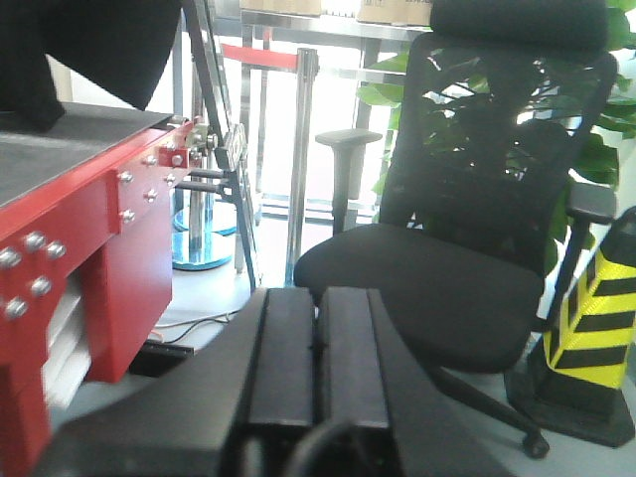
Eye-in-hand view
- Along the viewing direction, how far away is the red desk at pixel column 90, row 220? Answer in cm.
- Approximately 55.6 cm
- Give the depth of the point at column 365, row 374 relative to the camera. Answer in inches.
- Approximately 3.3 in
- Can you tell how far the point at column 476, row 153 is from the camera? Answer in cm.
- Approximately 133.4 cm
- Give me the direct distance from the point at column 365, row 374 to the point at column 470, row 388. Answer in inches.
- Approximately 53.4 in
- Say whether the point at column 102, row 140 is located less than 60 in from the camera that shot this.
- Yes
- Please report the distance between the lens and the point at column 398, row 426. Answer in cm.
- Approximately 7.1 cm
